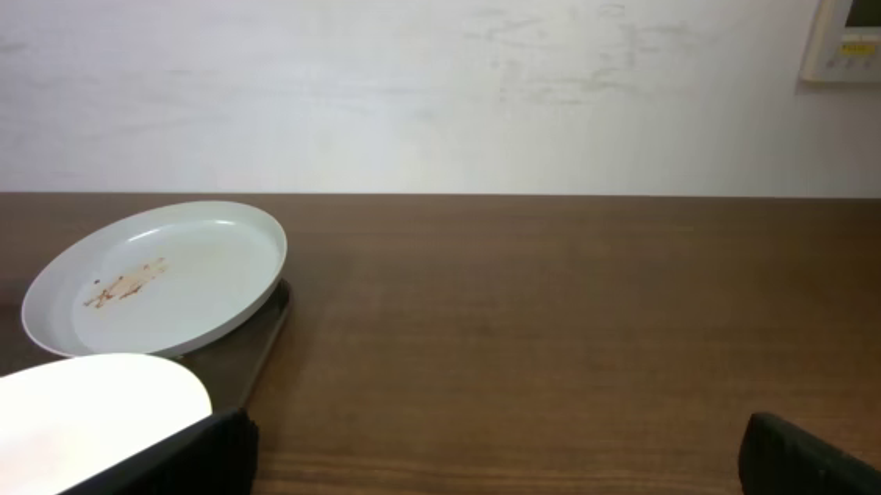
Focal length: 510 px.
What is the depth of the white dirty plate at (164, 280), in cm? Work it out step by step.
Real size ≈ 18.1 cm
Edge pixels: (36, 278), (277, 278)
Size in pixels = 277 - 36 = 241 px
Distance from the camera = focal length · real size / size in pixels = 510 · 18.1 / 241 = 38.3 cm
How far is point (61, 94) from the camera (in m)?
0.579
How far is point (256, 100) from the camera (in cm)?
57.9
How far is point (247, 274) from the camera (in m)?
0.428
